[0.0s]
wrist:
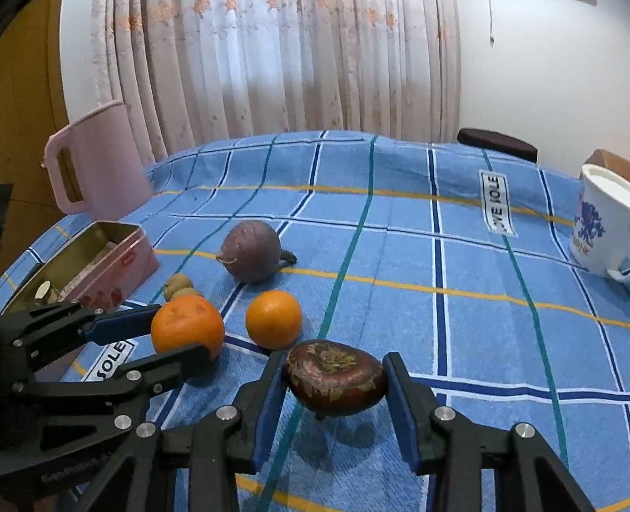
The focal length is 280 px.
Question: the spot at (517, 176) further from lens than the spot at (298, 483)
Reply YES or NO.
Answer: YES.

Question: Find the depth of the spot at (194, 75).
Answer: 34.7 inches.

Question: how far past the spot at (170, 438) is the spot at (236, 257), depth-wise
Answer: 5.4 inches.

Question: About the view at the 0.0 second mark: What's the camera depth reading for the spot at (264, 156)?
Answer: 15.8 inches.

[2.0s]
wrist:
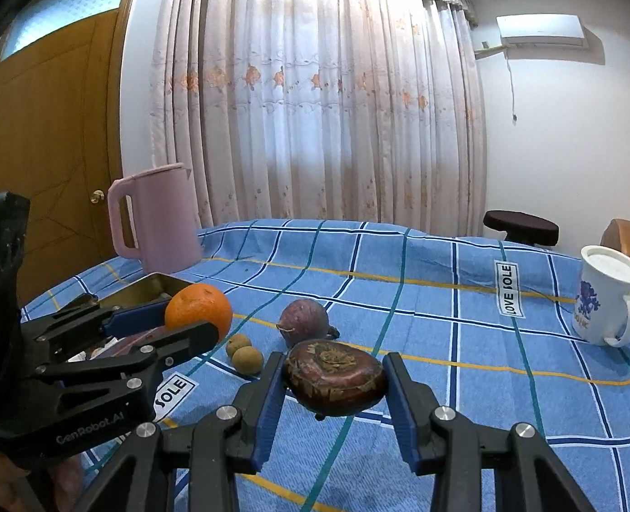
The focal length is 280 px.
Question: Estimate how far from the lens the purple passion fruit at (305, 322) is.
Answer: 9.7 inches.

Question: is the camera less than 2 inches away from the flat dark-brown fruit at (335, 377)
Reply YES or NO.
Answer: NO.

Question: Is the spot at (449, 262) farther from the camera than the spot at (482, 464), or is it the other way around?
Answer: The spot at (449, 262).

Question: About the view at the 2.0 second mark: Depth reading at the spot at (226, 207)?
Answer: 45.6 inches.

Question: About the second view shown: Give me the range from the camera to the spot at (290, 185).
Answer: 52.2 inches.

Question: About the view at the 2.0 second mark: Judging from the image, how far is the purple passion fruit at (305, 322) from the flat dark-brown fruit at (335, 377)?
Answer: 6.0 inches.

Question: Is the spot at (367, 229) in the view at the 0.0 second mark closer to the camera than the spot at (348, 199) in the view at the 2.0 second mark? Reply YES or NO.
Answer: YES.

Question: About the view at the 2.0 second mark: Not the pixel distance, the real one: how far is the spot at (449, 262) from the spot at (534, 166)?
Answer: 89.9 inches.

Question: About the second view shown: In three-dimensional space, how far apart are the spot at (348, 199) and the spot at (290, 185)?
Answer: 13.8 inches.

